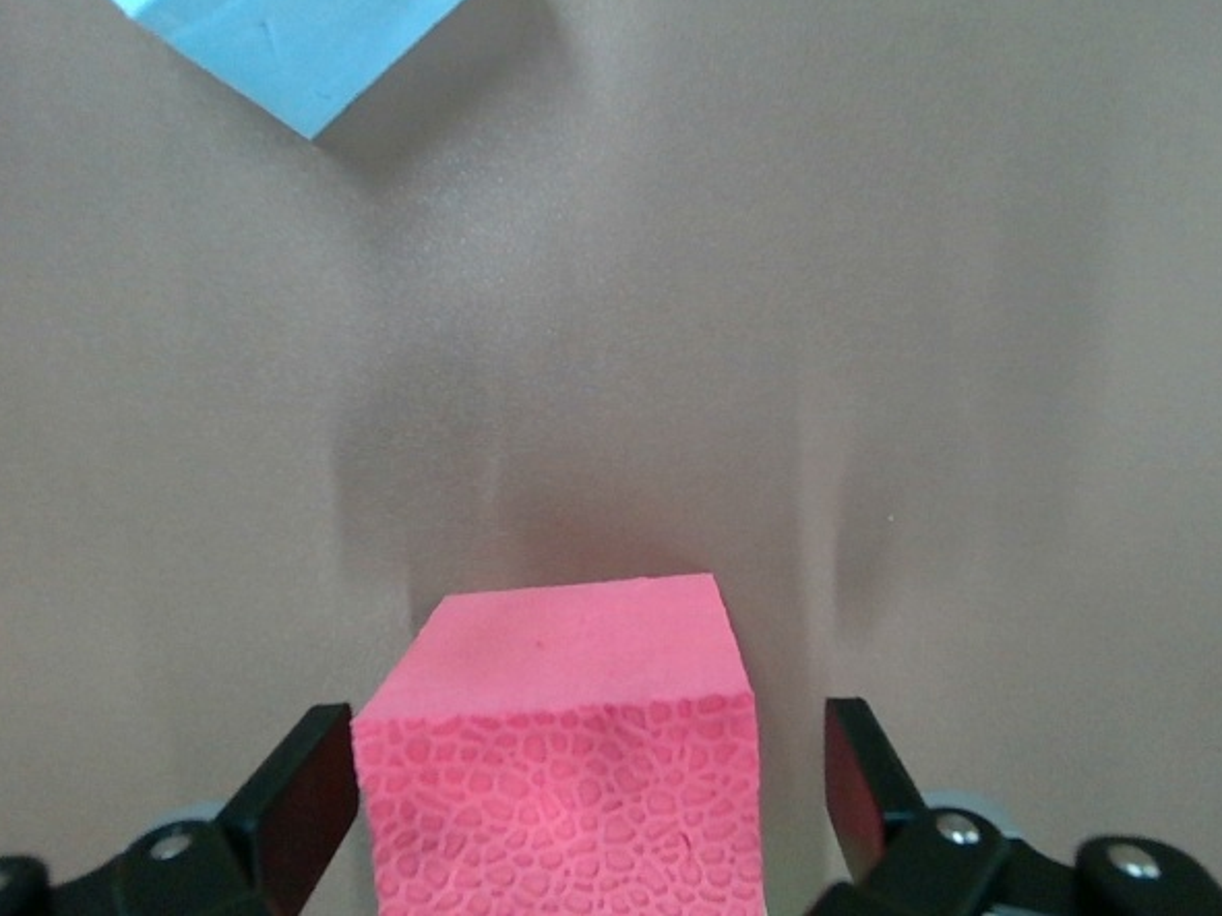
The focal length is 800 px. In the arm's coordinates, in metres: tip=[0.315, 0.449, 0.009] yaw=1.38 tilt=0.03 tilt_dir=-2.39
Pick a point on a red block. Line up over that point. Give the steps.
Red block: at (567, 761)
Spot straight below the gripper: (591, 714)
Offset right in the image ≈ 0.001 m
Offset up in the image ≈ 0.016 m (measured in the arm's xy plane; from this camera angle, the point appears below the landing spot)
Image right, in the arm's axes = (cos(yaw), sin(yaw)) = (cos(1.38), sin(1.38)) = (0.190, 0.982)
Image up, in the arm's axes = (-sin(yaw), cos(yaw)) = (-0.982, 0.190)
Move = offset right * image right + offset up * image up = 0.001 * (0.190, 0.982) + 0.016 * (-0.982, 0.190) = (-0.016, 0.004) m
Goal = tip + move = (0.315, 0.449) + (-0.016, 0.004) = (0.299, 0.453) m
Length of the move = sqrt((-0.016)^2 + 0.004^2) = 0.016 m
Lined up before moving (within 0.02 m)? 0.016 < 0.02, so yes
